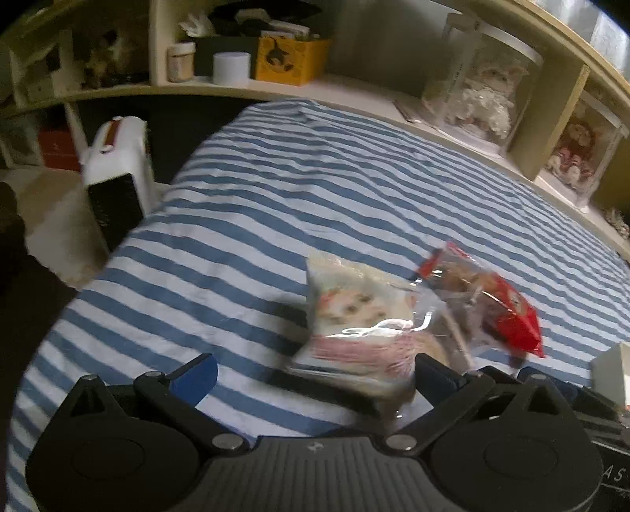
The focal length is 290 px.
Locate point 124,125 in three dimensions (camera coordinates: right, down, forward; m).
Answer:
(-0.315, -0.270, 0.357)

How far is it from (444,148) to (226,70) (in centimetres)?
38.4

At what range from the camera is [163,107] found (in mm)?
459

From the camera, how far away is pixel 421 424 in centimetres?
6.7

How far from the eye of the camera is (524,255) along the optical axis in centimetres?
27.4

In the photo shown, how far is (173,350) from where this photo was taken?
0.153 metres

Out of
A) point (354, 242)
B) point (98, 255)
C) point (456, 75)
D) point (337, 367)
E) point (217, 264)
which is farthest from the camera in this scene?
point (98, 255)

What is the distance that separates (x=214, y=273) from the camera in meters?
0.187

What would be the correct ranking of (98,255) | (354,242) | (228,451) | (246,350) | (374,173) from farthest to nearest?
(98,255)
(374,173)
(354,242)
(246,350)
(228,451)

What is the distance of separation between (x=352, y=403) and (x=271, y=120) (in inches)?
13.50

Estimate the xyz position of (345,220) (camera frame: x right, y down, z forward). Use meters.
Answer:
(0.025, -0.055, 0.236)

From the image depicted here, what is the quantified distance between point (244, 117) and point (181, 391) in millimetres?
369

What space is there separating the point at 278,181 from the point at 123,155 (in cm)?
25.5

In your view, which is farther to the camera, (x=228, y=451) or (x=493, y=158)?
(x=493, y=158)

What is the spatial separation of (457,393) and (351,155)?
0.281 m

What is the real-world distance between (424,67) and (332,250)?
60.5cm

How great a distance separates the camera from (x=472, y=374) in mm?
94

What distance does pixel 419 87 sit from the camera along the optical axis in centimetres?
53.8

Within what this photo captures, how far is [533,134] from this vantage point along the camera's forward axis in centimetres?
34.7

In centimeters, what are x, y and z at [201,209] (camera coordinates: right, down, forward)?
(-8.9, -6.2, 21.5)

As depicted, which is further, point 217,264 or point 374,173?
point 374,173

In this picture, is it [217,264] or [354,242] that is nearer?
[217,264]

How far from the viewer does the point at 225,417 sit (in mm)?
142
